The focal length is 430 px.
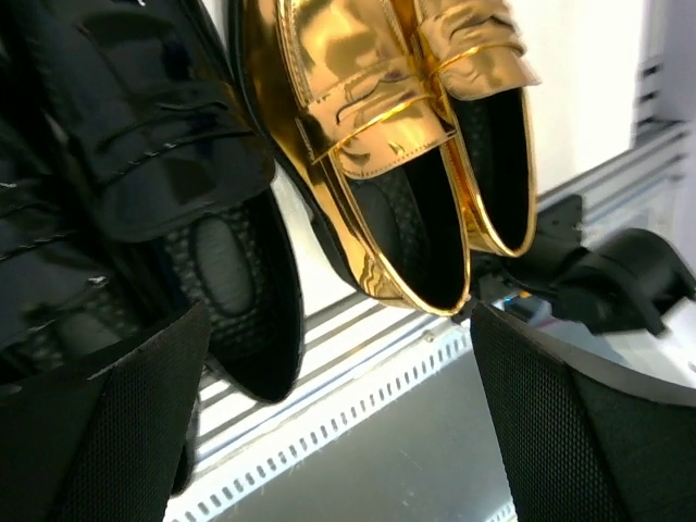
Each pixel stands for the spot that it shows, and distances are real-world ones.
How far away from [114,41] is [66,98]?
0.031 meters

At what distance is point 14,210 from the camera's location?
16.8 centimetres

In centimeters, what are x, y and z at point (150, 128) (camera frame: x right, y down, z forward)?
(-8.4, -5.7, 17.8)

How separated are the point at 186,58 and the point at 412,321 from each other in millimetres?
296

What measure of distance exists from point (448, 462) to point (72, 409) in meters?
0.531

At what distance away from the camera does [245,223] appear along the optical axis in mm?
238

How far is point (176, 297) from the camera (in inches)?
8.35

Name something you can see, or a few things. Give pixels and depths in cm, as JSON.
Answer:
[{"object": "black loafers", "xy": [163, 185], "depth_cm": 17.8}, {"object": "gold loafers", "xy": [392, 141], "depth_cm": 23.8}]

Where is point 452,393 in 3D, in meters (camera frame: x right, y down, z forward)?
(0.118, 0.147, 0.483)

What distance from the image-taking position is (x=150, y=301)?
199 mm

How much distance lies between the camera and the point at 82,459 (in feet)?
0.253

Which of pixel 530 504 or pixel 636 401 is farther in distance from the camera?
pixel 530 504

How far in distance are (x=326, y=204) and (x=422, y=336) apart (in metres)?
0.208

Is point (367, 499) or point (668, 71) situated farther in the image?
point (668, 71)

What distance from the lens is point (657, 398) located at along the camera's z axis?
0.223ft

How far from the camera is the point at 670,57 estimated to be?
0.500 m

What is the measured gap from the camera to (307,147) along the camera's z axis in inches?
9.97

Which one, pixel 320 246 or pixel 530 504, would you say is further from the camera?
pixel 320 246
